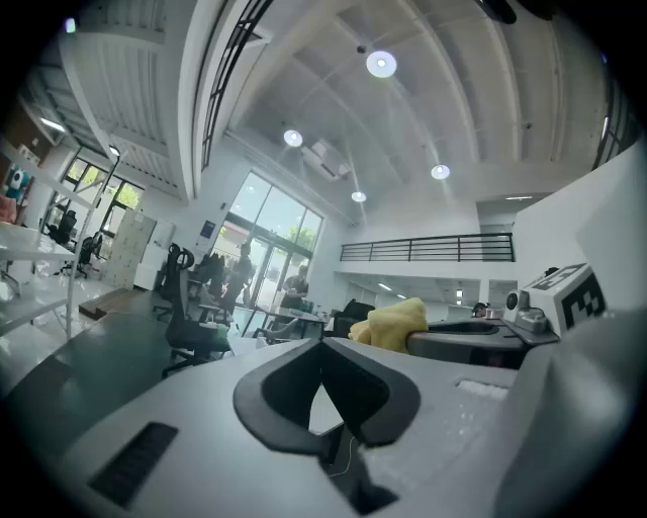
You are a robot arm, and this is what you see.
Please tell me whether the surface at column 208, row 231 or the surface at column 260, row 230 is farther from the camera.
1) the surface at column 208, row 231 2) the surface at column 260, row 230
2
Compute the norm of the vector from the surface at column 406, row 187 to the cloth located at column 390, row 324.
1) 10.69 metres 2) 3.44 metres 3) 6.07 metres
3
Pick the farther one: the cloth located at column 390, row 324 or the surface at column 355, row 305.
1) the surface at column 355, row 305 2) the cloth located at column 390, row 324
1
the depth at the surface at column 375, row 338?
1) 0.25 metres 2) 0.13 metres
2
